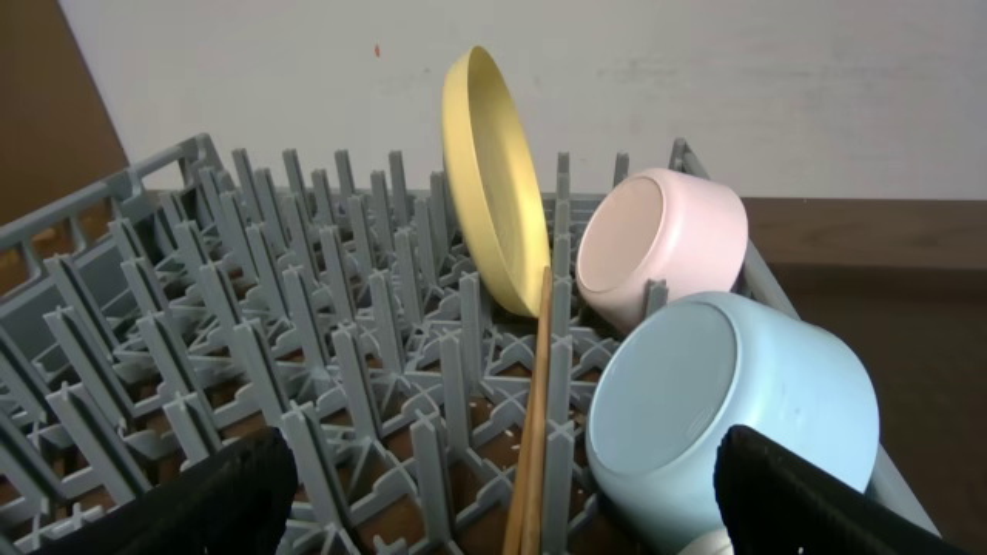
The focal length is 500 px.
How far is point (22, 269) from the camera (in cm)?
35.2
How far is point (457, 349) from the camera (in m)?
0.242
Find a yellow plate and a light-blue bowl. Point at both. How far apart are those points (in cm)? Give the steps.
Yellow plate: at (495, 244), depth ≈ 26.8 cm
Light-blue bowl: at (720, 364), depth ≈ 18.3 cm
Gap across the image ≈ 9.7 cm
Depth gap = 26.8 − 18.3 = 8.5 cm
Straight-line distance = √(gap across the image² + depth gap²) = √(9.7² + 8.5²) = 12.9 cm
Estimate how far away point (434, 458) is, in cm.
20.2
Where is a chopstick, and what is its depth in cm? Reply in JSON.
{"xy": [532, 469], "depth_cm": 21.8}
